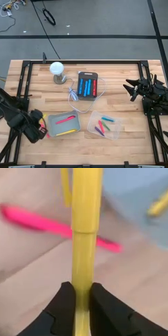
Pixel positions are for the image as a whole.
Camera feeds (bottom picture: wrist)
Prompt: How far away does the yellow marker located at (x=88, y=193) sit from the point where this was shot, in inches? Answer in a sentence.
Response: Measured from the camera, the yellow marker located at (x=88, y=193) is 3.3 inches away.

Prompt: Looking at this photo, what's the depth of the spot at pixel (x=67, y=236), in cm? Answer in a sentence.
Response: The z-distance from the camera to the spot at pixel (x=67, y=236) is 24.2 centimeters.

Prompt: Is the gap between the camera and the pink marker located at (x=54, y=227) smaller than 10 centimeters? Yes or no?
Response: No.

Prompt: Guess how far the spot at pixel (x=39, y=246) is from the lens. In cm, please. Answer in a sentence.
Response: The camera is separated from the spot at pixel (x=39, y=246) by 24.6 centimeters.

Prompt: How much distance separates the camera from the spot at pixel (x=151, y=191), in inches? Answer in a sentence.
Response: Relative to the camera, the spot at pixel (x=151, y=191) sits at a depth of 9.6 inches.

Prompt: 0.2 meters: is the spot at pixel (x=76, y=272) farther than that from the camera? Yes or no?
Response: No.

